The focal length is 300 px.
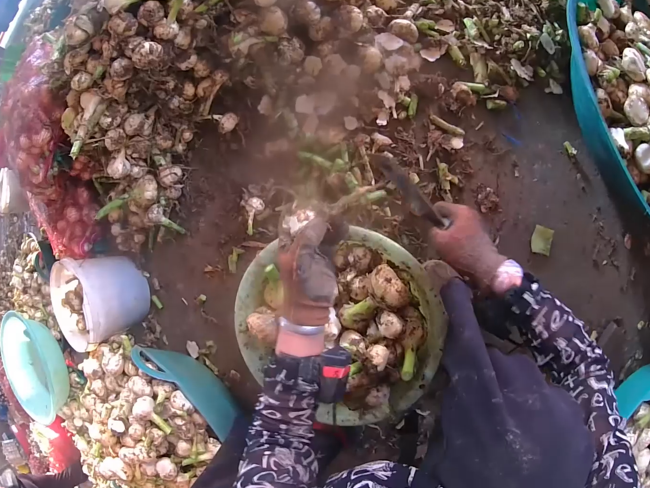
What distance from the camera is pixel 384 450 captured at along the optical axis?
57.3 cm

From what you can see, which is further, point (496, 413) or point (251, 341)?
point (251, 341)

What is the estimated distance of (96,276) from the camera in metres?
0.54

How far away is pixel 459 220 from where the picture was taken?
332mm

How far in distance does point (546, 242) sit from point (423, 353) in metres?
0.31

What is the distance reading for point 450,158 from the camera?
1.584 feet

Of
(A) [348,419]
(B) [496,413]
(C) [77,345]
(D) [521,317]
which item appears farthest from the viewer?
(C) [77,345]

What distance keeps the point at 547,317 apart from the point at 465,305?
12.1cm

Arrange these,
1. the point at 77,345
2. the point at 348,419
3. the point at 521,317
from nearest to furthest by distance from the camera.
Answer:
the point at 521,317, the point at 348,419, the point at 77,345

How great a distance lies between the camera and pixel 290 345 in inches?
13.36

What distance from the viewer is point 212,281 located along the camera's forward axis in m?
0.66

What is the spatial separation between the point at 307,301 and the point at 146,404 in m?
0.43

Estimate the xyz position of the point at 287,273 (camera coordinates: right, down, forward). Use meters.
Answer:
(-0.040, 0.032, 0.317)

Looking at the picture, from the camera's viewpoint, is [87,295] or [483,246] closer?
[483,246]

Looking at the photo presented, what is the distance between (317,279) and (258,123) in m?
0.40

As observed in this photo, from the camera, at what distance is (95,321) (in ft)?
1.70

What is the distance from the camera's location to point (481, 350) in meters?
0.21

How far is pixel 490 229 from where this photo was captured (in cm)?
47.0

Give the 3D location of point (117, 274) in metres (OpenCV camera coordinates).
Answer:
(-0.528, 0.077, 0.613)

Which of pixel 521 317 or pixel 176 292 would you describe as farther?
pixel 176 292

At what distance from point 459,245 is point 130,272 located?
2.523ft

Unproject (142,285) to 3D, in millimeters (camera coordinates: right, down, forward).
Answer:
(-506, 115, 703)

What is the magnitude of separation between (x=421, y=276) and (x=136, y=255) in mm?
723
